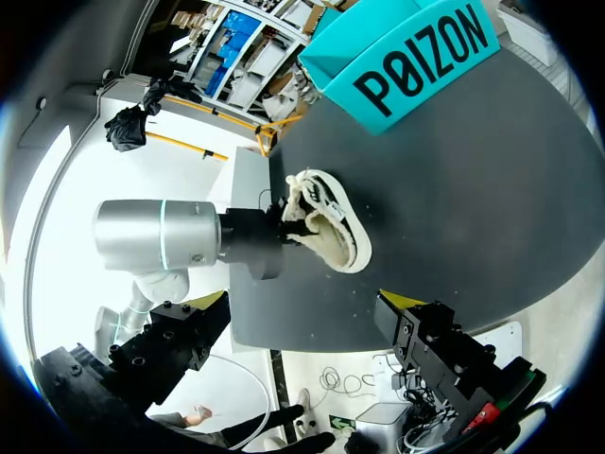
distance camera the shoe at x=337, y=232
A) 23.3 inches
B) 8.5 inches
C) 14.0 inches
-> C
Need depth of the surface at x=386, y=128 from the camera.
A) 13.2 inches
B) 19.5 inches
C) 8.9 inches
-> A
How far into the scene is the surface at x=236, y=166, counting from the camera?
A) 51.7 inches
B) 111.6 inches
C) 11.1 inches
D) 24.0 inches
-> D
The surface at x=285, y=388: more than 30 inches from the lens or not?
A) No
B) Yes
-> B
